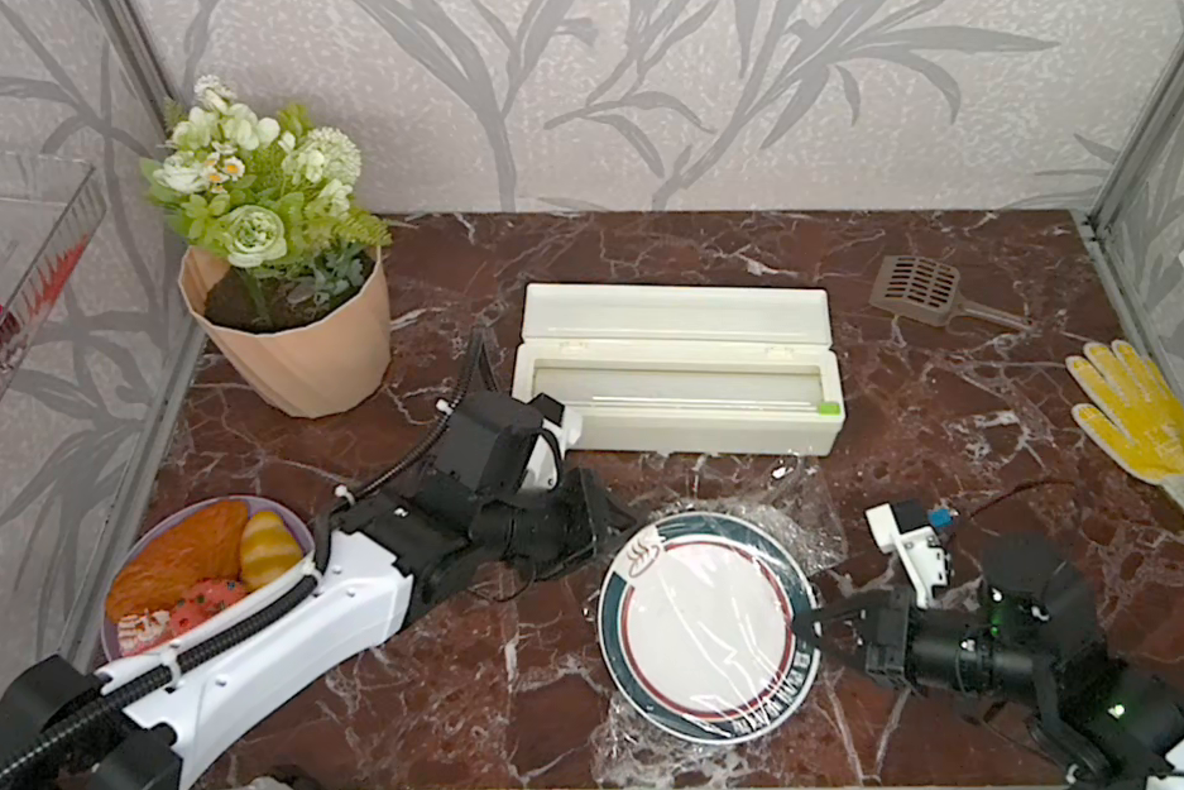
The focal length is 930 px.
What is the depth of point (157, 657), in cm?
47.1
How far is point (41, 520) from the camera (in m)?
0.911
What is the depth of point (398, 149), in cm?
119.0
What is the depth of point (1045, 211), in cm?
126.1
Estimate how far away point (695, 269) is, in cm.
118.1
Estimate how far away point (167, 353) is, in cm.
115.4
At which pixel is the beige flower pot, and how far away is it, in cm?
(332, 363), 91.7 cm
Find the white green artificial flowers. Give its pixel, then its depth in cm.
(262, 200), 85.6 cm
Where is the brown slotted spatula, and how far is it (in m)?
(926, 291), 1.122 m
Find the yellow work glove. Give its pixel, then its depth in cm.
(1142, 426), 102.4 cm
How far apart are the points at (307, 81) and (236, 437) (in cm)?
42.6
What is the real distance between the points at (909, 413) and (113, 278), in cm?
90.3
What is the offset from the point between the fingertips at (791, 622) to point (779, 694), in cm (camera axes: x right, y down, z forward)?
-1.6, 4.5, -3.1
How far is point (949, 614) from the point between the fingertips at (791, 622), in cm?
12.7
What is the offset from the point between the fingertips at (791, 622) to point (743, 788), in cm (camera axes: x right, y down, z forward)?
-3.4, 15.7, 4.1
